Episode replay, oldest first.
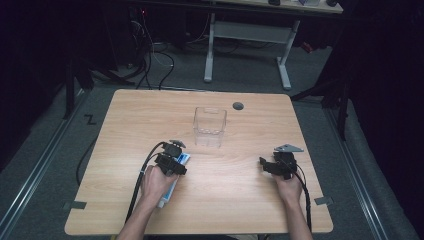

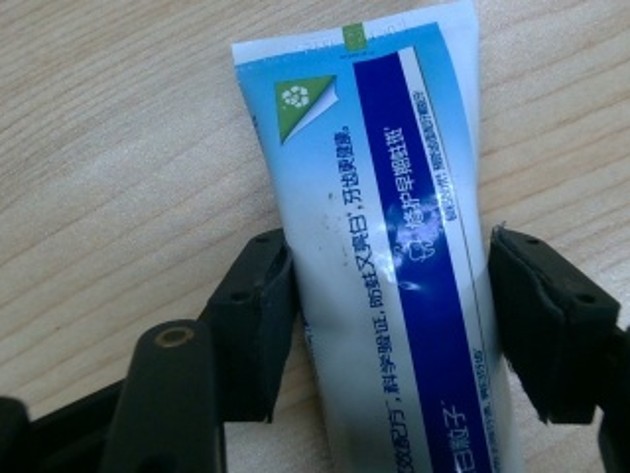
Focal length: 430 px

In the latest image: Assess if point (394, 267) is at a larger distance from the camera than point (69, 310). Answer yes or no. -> no
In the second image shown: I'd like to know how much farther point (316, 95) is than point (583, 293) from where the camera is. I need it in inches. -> roughly 1.3 inches
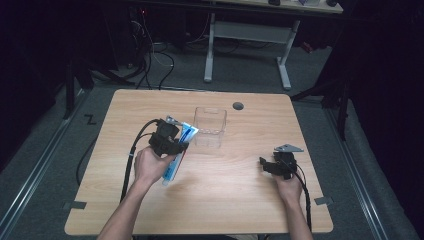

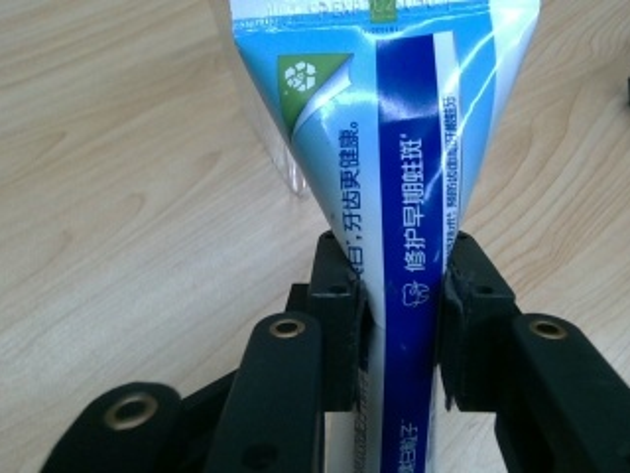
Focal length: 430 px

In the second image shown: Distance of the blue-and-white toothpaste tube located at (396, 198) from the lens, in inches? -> roughly 3.3 inches
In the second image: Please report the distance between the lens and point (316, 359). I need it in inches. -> roughly 3.2 inches
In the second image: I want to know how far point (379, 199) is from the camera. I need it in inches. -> roughly 3.3 inches
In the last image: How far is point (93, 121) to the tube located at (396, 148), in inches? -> roughly 9.8 inches
